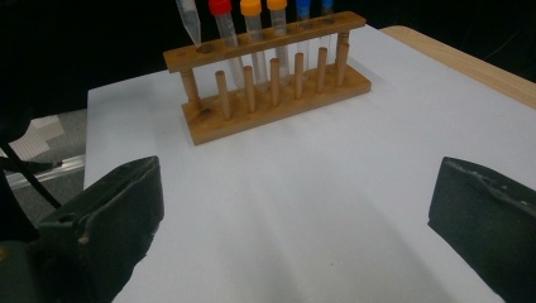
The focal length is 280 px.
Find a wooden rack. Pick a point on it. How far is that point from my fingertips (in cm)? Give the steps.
Where the fingertips would meet: at (289, 167), depth ~ 11.2 cm
Wooden rack: at (220, 115), depth ~ 32.7 cm
Forward = object depth - fingertip depth = 32.7 - 11.2 = 21.5 cm
Right of the fingertips ~ -6.5 cm
Down from the fingertips ~ -4.9 cm
Straight-line distance = sqrt(forward**2 + right**2 + down**2) = sqrt(21.5**2 + (-6.5)**2 + (-4.9)**2) = 23.0 cm
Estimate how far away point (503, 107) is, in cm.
32.9
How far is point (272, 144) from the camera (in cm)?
30.7
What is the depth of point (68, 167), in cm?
122.2
